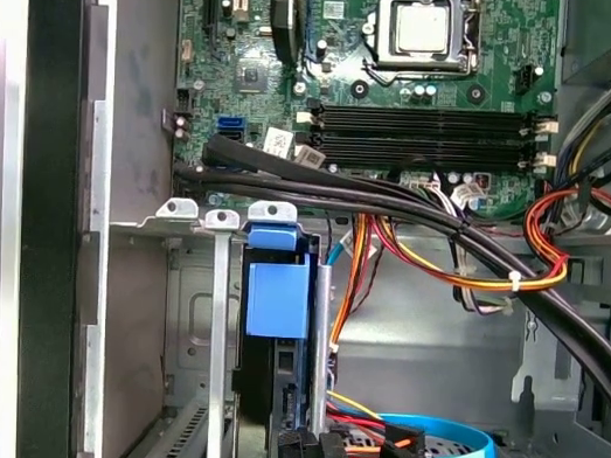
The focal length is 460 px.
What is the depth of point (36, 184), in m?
0.15
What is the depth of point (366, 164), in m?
0.30
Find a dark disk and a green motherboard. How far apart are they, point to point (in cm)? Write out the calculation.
Dark disk: pixel (359, 90), depth ~ 30.0 cm
Green motherboard: pixel (231, 75), depth ~ 30.3 cm
Gap in the image plane ~ 8.4 cm
Depth gap = 30.3 - 30.0 = 0.3 cm
Straight-line distance = sqrt(gap in the image plane**2 + depth gap**2) = sqrt(8.4**2 + 0.3**2) = 8.4 cm
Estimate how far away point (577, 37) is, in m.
0.29
